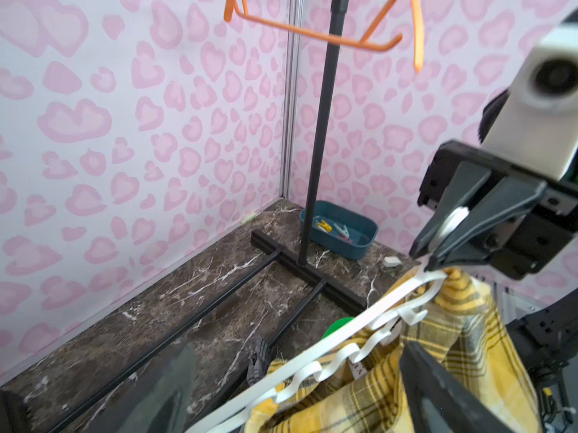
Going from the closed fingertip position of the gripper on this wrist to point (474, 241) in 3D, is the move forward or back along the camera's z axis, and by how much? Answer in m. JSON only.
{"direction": "forward", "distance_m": 0.076}

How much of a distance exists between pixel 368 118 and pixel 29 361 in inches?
37.11

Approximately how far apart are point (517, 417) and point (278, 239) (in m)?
0.639

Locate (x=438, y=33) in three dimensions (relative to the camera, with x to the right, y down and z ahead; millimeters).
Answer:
(353, -404, 558)

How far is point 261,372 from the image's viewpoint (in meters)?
0.377

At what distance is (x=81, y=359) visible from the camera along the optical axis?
0.474m

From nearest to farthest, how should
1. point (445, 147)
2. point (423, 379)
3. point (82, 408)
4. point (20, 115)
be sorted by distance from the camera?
point (423, 379)
point (445, 147)
point (20, 115)
point (82, 408)

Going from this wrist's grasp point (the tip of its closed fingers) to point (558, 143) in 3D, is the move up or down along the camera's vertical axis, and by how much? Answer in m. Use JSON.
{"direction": "up", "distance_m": 0.091}

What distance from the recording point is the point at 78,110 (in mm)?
428

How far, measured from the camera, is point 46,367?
18.14 inches

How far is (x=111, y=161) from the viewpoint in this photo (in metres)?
0.493

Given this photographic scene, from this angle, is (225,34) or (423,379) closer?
(423,379)

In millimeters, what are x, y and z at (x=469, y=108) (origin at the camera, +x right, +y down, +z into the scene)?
(444, -249, 579)

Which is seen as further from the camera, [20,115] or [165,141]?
[165,141]

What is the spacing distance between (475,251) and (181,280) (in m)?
0.636

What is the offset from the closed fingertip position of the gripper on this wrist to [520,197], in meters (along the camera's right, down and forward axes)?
(0.143, -0.062, 0.052)

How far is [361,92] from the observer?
2.346 feet

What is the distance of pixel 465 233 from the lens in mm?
146

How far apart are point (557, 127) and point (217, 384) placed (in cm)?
55.0

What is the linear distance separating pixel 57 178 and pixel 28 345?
31.4cm

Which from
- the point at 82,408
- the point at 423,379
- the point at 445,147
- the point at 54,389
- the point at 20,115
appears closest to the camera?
the point at 423,379

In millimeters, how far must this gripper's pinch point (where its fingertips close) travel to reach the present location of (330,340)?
63

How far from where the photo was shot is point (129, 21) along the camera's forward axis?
0.441 metres

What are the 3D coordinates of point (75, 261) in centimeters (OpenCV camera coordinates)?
(-42.6, 8.4, 50.1)

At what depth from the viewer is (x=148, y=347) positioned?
1.570ft

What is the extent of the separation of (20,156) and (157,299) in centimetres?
35.3

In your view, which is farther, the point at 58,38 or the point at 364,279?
the point at 364,279
